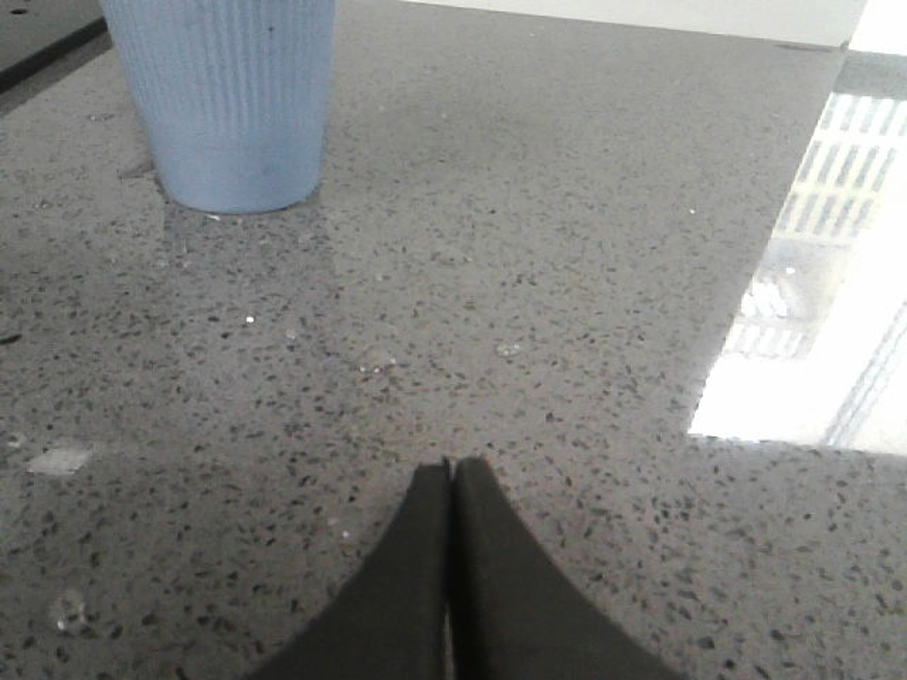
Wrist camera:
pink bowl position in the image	Not in the image.
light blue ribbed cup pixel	x=220, y=92
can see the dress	False.
